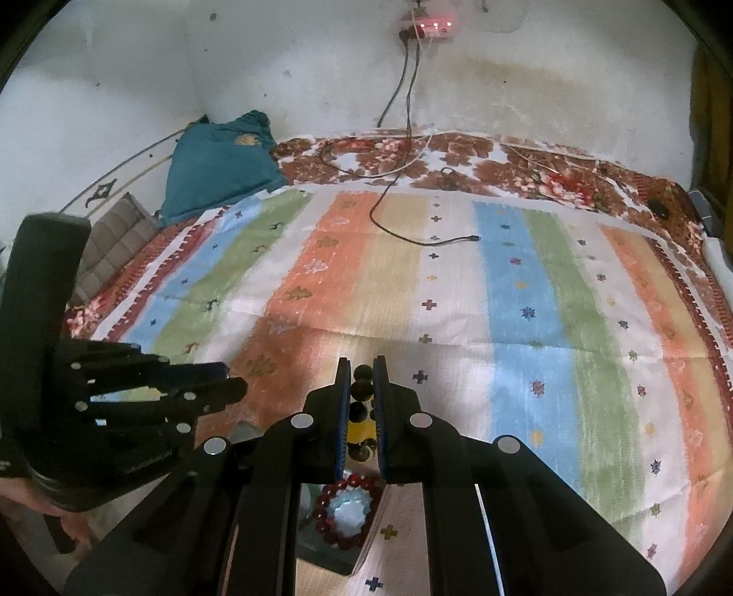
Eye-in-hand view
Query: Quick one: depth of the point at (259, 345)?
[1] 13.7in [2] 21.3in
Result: 1
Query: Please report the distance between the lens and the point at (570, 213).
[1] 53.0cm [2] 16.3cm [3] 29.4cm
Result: 1
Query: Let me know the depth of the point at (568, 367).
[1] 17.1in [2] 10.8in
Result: 2
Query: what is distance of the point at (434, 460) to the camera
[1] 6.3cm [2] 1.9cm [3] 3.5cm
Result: 1
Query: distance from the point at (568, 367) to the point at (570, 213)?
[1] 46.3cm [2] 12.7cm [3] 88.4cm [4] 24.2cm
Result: 1
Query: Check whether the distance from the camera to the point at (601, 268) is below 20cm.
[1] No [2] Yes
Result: 1
